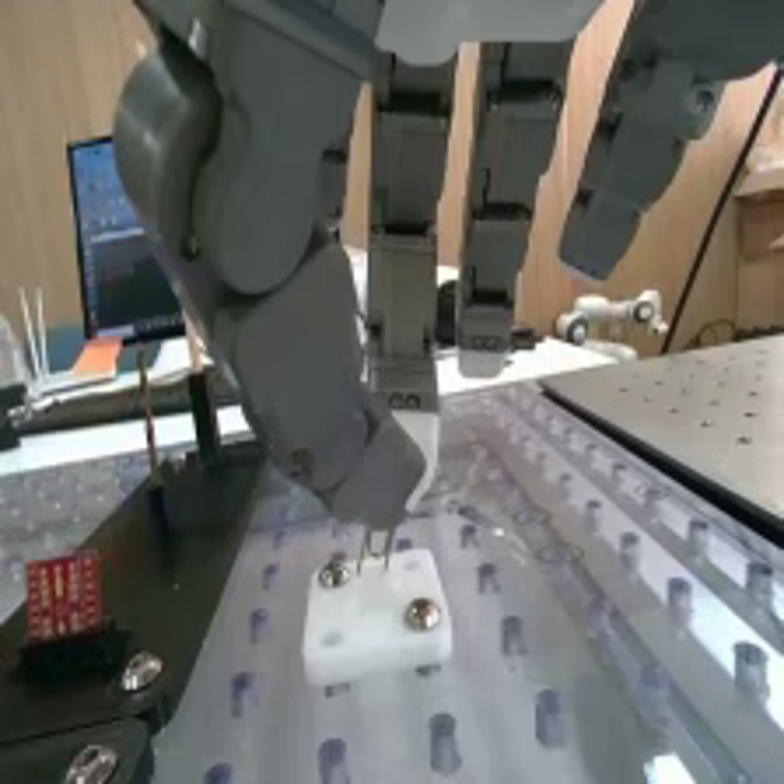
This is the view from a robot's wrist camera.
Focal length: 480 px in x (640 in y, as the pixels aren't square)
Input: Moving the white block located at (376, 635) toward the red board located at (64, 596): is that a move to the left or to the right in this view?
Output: left
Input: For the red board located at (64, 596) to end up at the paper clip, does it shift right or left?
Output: right
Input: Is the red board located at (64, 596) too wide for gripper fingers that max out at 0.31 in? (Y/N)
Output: Y
